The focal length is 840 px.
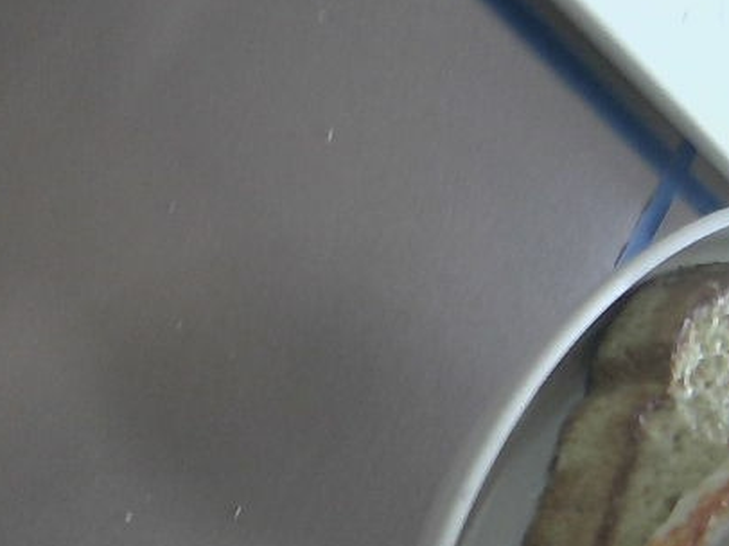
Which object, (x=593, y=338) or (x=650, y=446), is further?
(x=593, y=338)

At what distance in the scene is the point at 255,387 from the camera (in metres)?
0.244

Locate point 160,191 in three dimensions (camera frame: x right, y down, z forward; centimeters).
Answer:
(-5.5, -2.2, 22.2)

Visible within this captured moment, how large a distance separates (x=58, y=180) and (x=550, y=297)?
167 mm

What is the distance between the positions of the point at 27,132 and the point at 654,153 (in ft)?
0.689

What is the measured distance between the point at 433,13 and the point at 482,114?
1.36 inches

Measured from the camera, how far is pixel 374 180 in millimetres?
253

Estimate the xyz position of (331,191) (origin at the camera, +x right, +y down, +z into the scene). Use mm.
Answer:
(-10, -24, 246)

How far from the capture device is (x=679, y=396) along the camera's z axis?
150mm

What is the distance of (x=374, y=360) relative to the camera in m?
0.262

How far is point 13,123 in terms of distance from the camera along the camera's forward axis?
0.666 feet

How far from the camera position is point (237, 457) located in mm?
245

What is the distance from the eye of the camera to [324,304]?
0.824 feet

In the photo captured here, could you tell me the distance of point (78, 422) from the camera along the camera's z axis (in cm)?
22.1

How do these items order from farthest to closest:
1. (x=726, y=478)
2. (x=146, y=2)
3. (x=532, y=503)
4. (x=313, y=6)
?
(x=313, y=6) → (x=146, y=2) → (x=532, y=503) → (x=726, y=478)

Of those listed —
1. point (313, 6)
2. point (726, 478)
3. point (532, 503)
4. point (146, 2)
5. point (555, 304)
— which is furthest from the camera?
point (555, 304)

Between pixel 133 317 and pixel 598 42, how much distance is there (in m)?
0.174

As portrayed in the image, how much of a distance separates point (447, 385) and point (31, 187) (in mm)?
144

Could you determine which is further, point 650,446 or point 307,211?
point 307,211

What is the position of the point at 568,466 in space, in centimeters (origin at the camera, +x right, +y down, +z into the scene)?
(3.9, 3.7, 15.9)

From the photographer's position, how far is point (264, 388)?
0.246 meters

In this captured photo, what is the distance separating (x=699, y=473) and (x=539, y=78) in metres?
0.160

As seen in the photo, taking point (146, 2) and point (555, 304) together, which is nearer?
point (146, 2)
